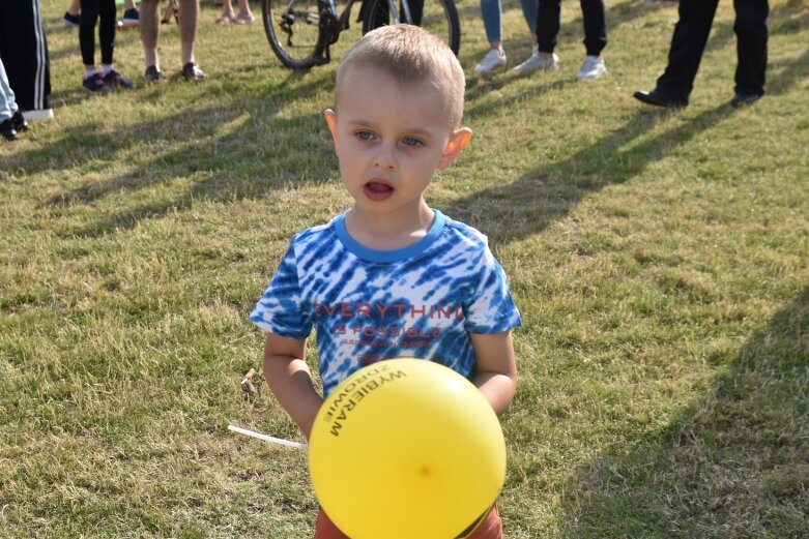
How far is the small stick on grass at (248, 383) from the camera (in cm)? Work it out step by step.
Edges: (251, 368), (252, 396)
Actual size ≈ 10.8 cm
Size in pixels = √((252 - 251)² + (396 - 368)²) = 28 px
Focal length ≈ 890 px
Distance from the camera = focal length · actual size / size in pixels = 890 · 10.8 / 28 = 343.3 cm
